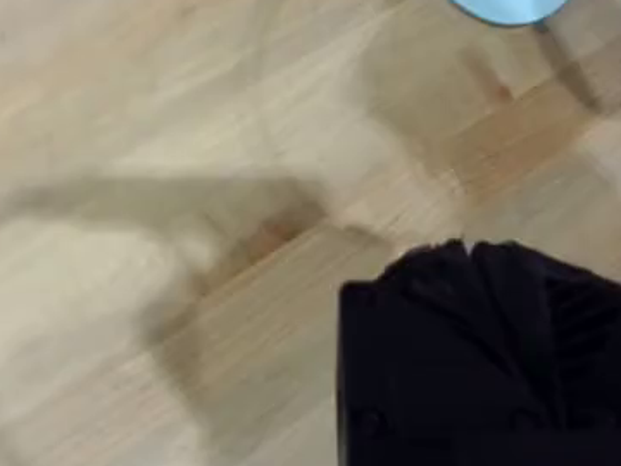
* **the surface at (211, 68) depth (cm):** 37.0
* **distance from camera to the surface at (116, 97) (cm):** 35.9
* **true distance the surface at (116, 97) to the surface at (194, 439) (cm):** 20.0
* **3D distance between the surface at (211, 68) and the surface at (280, 171) (cm):** 7.3
* **the surface at (211, 459) / the surface at (109, 409) distance (cm):** 6.4
* **the surface at (211, 459) depth value (cm):** 36.6
